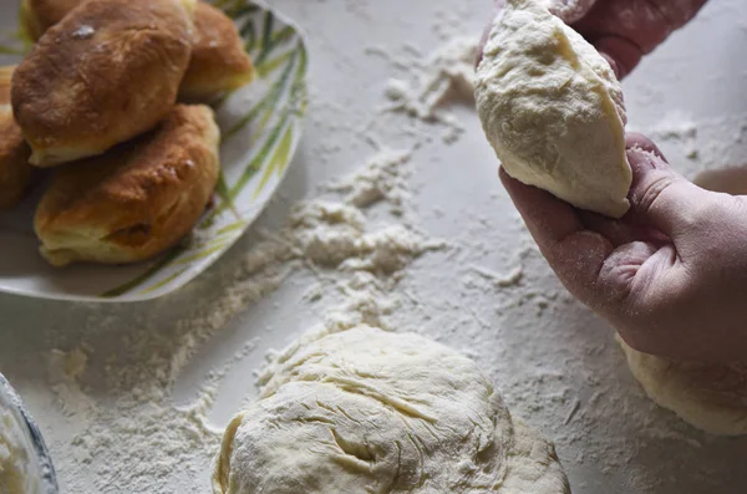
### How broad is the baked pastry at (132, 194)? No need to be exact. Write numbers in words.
Five centimetres

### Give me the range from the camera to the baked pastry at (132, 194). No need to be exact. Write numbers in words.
Fifty-one centimetres

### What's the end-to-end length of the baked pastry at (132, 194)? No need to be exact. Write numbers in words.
Ten centimetres

